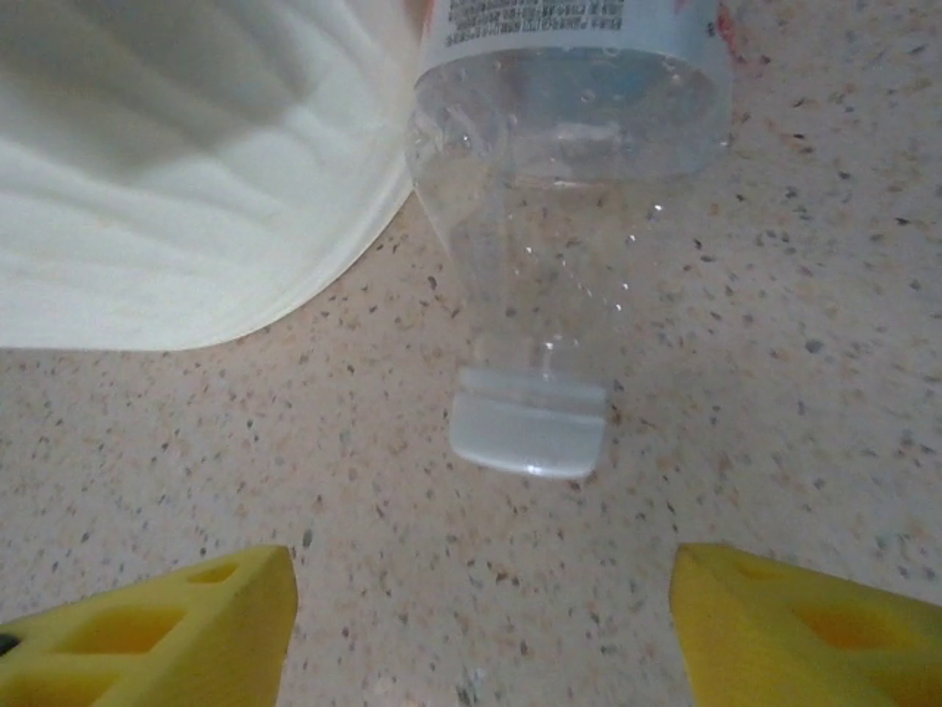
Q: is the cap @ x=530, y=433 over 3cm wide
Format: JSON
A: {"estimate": false}
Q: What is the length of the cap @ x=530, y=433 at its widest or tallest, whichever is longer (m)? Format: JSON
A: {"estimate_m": 0.031}
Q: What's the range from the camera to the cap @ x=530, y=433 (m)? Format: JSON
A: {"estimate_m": 0.110}
